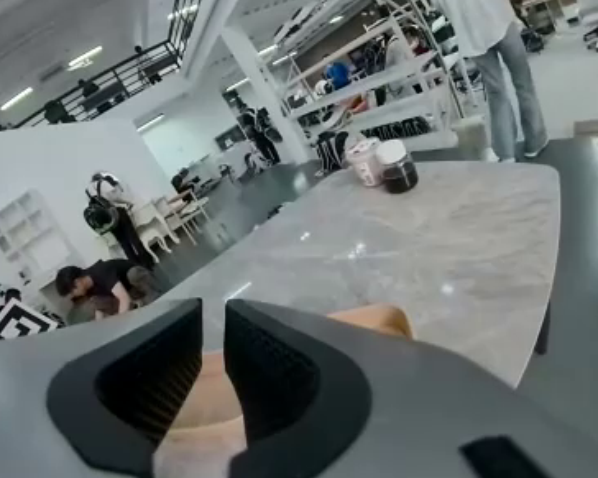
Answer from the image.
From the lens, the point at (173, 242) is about 3222 mm away.
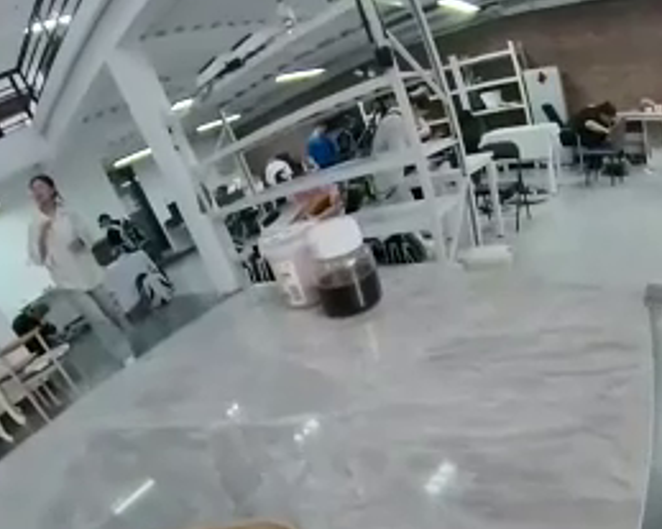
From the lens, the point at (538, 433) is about 231 mm away.
